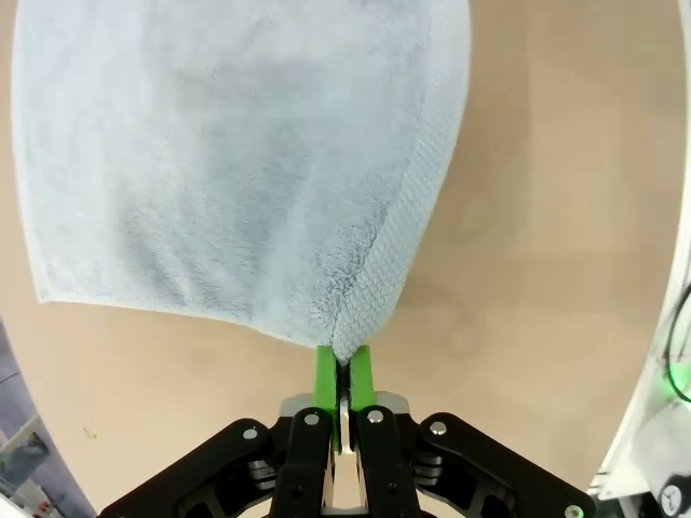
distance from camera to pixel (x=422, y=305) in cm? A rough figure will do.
22 cm
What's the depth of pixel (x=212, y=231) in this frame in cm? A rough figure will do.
23 cm
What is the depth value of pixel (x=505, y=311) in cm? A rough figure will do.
21 cm
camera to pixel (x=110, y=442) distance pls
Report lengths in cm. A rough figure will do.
33 cm
